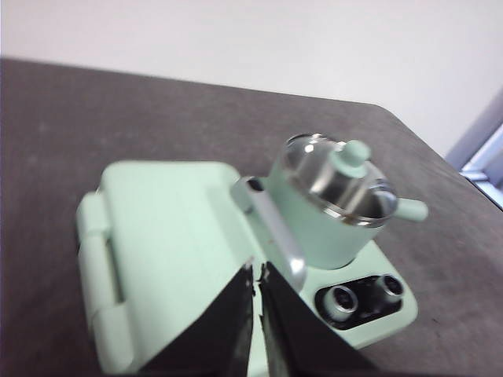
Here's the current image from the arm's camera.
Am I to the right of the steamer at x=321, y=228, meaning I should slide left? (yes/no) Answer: no
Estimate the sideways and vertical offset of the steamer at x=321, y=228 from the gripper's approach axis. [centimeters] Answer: right: 6.9 centimetres and down: 10.5 centimetres
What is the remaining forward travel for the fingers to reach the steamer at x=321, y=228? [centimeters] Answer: 24.4 centimetres
